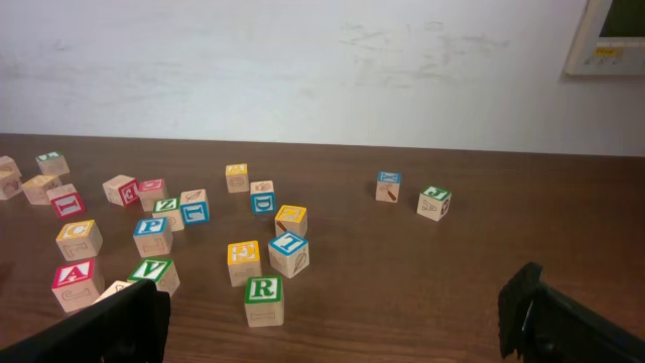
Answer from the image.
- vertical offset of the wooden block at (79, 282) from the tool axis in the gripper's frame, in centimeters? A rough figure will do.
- down: 13cm
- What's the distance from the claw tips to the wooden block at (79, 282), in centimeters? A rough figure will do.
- 30cm
